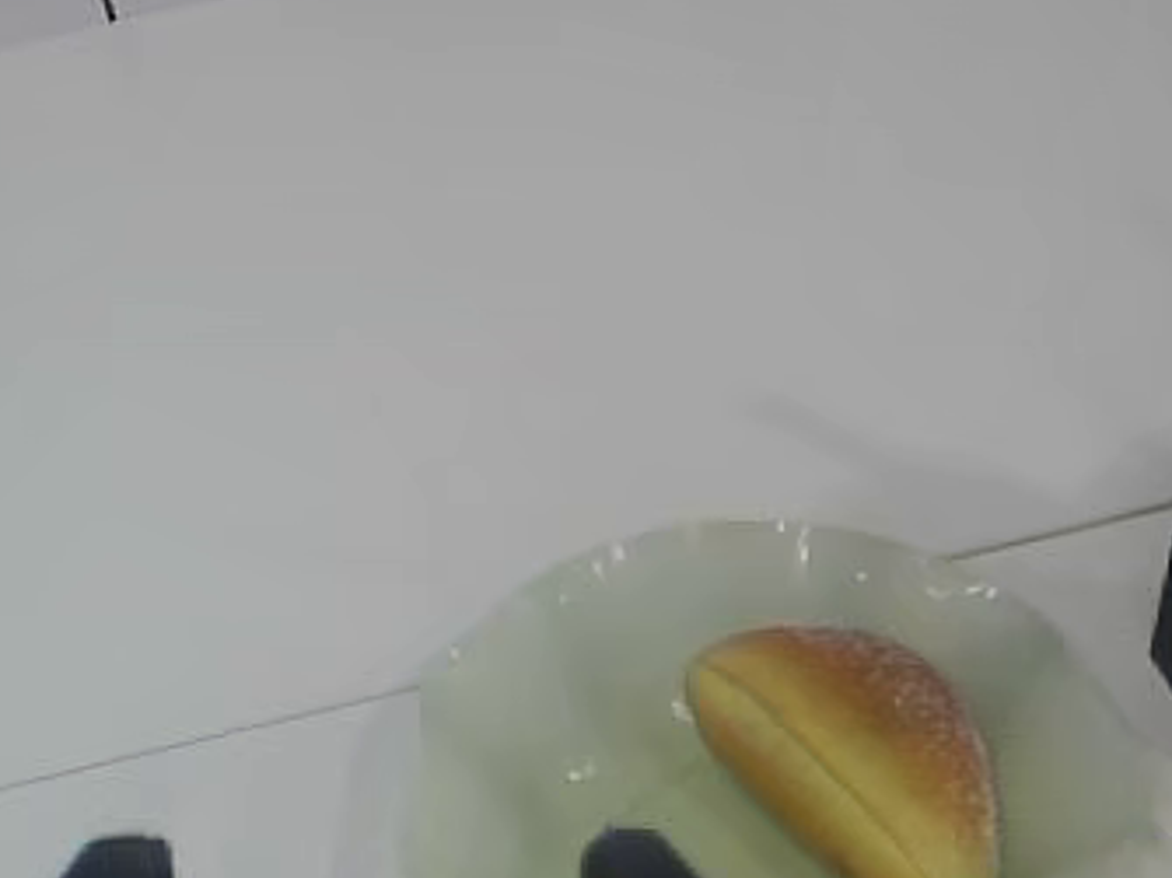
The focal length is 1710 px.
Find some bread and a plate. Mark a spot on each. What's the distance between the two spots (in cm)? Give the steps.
Bread: pixel (837, 725), depth ≈ 51.9 cm
Plate: pixel (558, 725), depth ≈ 58.5 cm
Difference across the image ≈ 7.6 cm
Depth difference = 58.5 - 51.9 = 6.6 cm
Total distance = √(difference across the image² + depth difference²) = √(7.6² + 6.6²) = 10.1 cm
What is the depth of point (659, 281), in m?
0.790
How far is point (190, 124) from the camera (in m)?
0.965
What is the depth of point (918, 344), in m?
0.728
